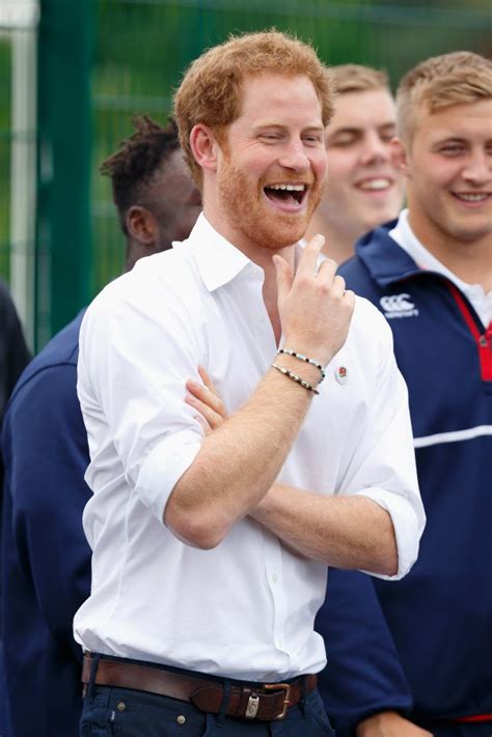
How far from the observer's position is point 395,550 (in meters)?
6.63

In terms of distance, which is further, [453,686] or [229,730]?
[453,686]

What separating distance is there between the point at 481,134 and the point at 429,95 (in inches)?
7.8

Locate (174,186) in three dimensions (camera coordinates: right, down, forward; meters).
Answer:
(-0.22, -0.57, 9.72)

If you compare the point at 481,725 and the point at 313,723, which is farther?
the point at 481,725

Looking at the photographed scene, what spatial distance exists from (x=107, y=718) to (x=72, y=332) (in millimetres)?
1975

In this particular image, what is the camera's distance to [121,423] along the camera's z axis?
6074 millimetres

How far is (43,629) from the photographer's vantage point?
25.5 feet

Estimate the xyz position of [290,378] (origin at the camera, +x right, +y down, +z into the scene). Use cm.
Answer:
(9, 2, 609)

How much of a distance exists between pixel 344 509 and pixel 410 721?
4.89ft

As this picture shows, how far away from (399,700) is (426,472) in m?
1.03

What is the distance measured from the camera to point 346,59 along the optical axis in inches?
619

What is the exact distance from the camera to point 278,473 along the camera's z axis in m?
6.02

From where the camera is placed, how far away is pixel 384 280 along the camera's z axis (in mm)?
8859

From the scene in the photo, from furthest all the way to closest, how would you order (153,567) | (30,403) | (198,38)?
(198,38), (30,403), (153,567)

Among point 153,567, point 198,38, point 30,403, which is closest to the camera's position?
point 153,567

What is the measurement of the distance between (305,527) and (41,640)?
1.55 m

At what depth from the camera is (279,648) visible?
6.32m

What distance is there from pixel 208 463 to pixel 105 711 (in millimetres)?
689

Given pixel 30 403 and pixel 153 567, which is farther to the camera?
pixel 30 403

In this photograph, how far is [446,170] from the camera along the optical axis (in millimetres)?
9148

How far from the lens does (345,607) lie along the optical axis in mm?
7594

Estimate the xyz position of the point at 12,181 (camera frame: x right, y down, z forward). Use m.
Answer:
(-1.13, -0.91, 15.14)
